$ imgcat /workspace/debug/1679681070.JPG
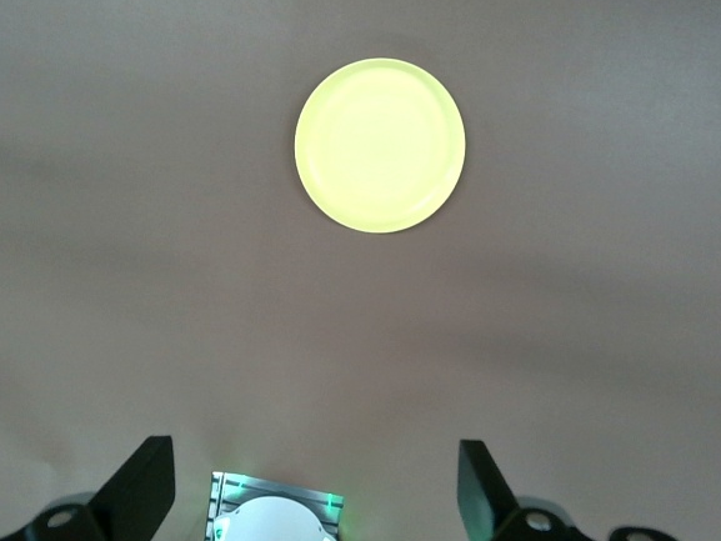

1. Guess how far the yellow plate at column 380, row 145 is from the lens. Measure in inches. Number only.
21.3
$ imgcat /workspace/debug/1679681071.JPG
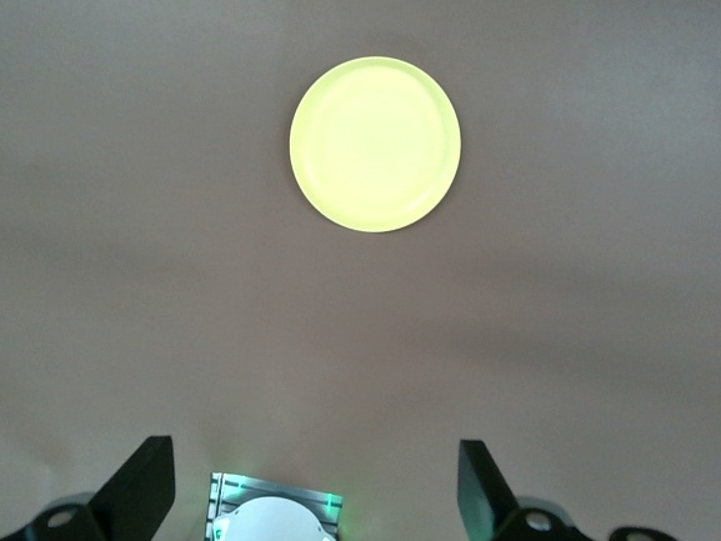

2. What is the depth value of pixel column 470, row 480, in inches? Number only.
5.2
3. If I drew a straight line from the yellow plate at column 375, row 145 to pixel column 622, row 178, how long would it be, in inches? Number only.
11.0
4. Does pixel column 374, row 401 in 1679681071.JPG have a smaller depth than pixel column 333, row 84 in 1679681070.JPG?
no
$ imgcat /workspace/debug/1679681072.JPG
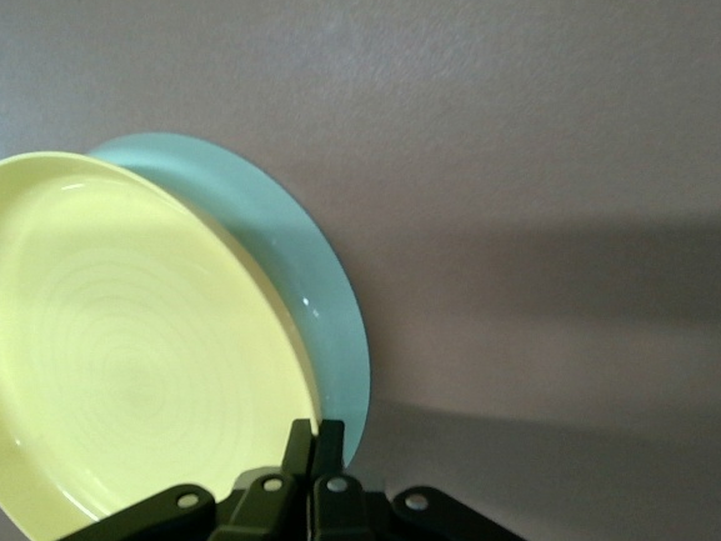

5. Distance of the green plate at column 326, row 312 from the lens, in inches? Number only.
6.8
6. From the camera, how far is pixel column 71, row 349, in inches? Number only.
7.8
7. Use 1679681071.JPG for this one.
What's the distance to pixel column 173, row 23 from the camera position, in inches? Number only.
19.9
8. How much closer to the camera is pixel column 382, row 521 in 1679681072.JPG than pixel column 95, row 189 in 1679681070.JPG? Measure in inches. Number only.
18.0
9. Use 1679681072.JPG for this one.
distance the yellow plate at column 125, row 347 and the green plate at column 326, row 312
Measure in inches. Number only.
3.3
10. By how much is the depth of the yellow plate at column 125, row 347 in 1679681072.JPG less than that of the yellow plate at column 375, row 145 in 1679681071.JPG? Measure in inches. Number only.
13.8
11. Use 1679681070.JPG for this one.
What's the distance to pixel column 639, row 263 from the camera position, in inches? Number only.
22.6
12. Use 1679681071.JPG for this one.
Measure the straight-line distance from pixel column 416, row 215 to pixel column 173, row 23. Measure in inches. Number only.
13.1
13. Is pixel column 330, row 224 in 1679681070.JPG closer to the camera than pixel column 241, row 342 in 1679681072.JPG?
no
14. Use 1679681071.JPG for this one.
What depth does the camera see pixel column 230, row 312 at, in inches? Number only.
24.0
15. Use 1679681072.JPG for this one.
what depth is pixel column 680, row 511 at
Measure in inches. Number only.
6.0
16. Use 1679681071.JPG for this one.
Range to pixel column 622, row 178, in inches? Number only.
21.3
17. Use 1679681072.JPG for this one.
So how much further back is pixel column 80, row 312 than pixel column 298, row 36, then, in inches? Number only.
1.2
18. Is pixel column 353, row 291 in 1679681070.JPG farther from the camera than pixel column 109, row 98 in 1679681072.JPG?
yes
